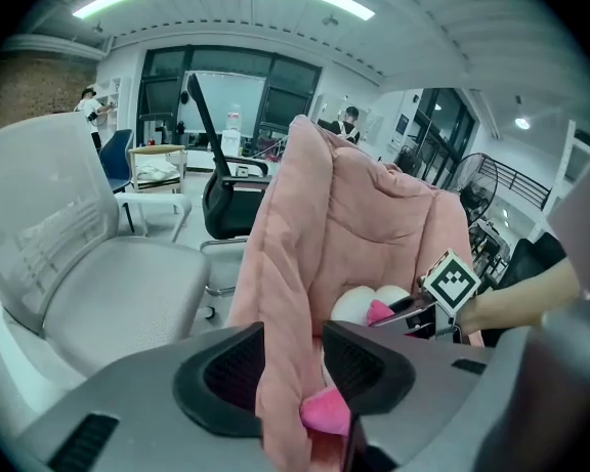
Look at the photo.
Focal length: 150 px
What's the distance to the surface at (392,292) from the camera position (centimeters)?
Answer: 36.6
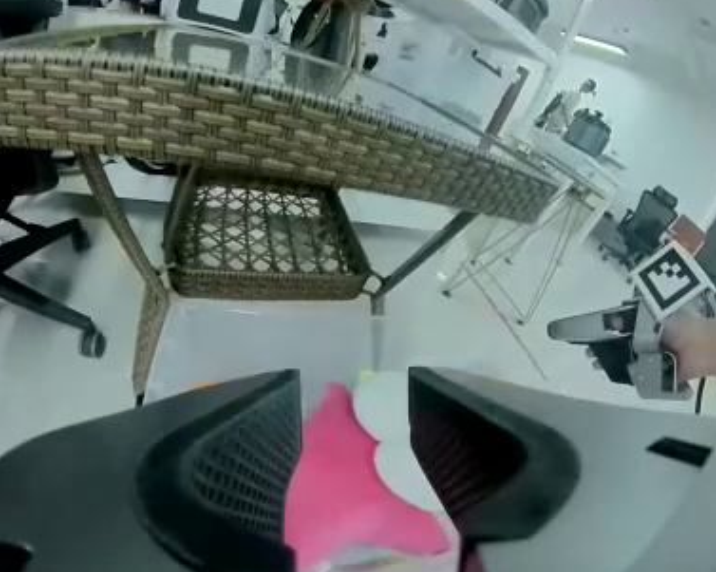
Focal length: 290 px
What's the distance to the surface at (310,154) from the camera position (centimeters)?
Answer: 19.3
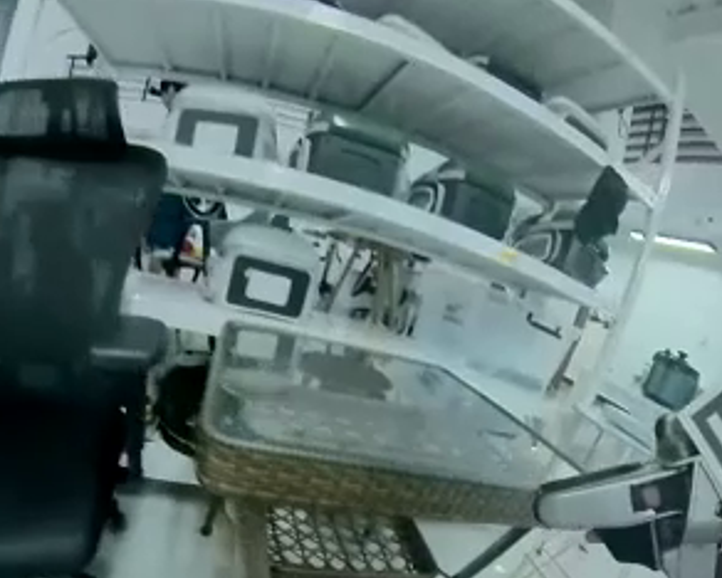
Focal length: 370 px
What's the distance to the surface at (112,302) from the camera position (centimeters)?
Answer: 67.2
